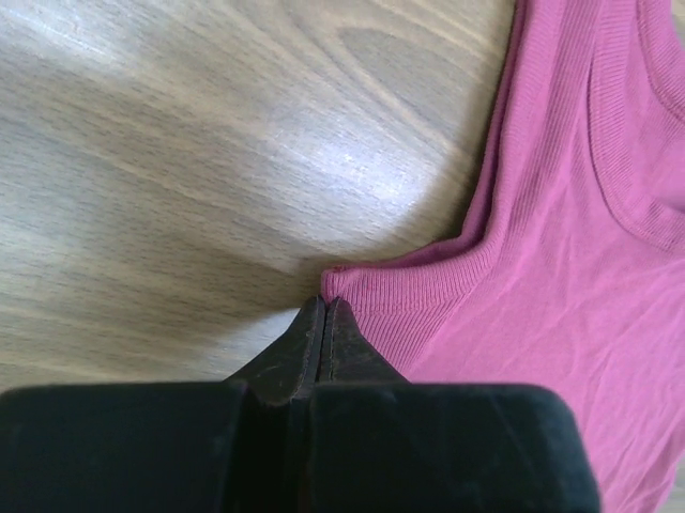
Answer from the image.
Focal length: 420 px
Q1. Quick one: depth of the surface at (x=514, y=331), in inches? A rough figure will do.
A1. 8 in

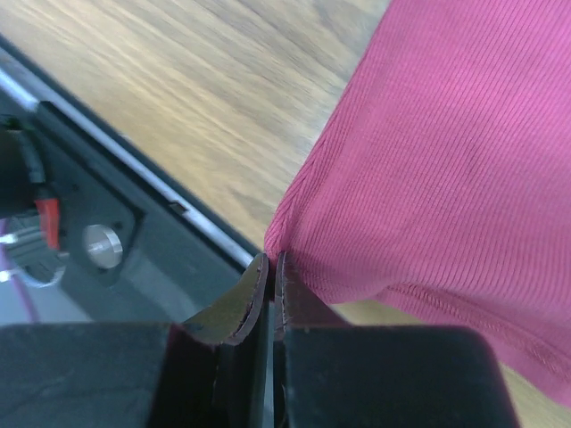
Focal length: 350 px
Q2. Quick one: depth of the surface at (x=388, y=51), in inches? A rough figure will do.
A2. 5 in

